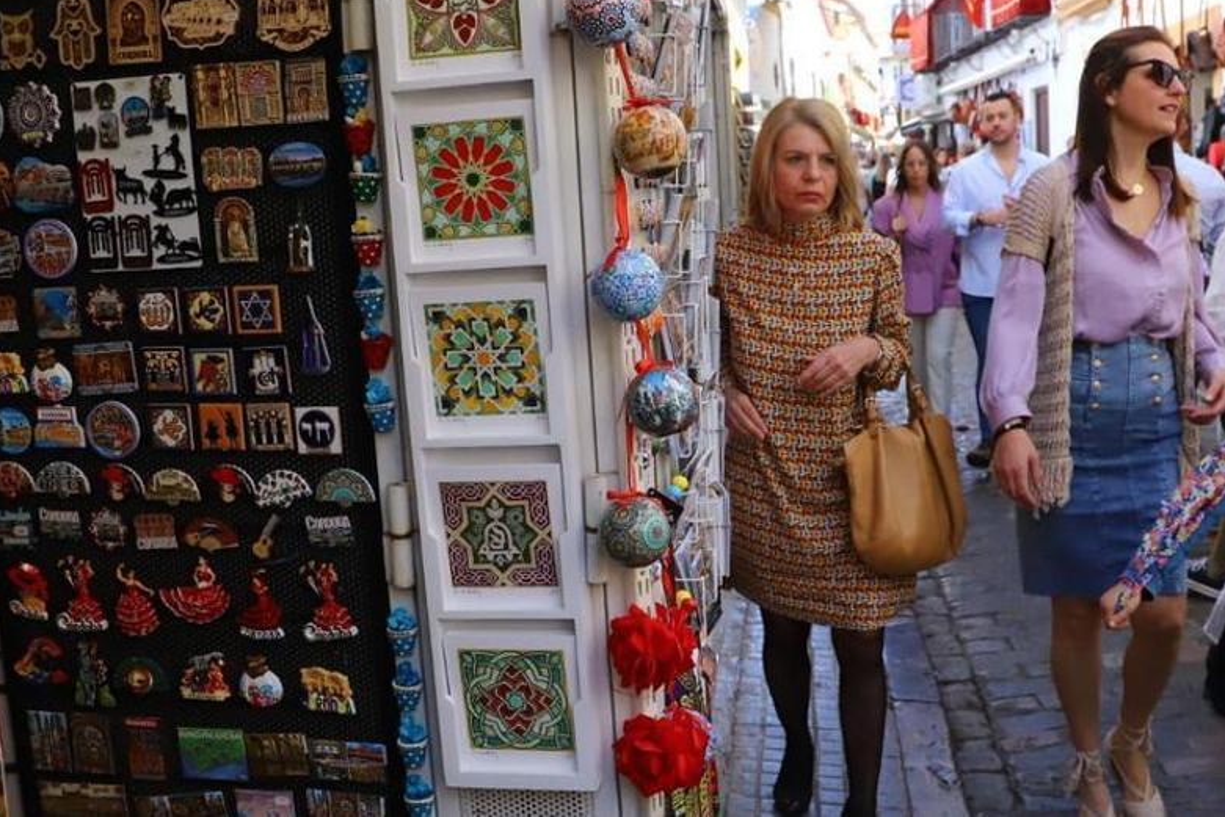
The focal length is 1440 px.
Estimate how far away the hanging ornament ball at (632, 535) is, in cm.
277.1
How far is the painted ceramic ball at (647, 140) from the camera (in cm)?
270.1
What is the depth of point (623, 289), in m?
2.67
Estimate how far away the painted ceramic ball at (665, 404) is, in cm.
276.8
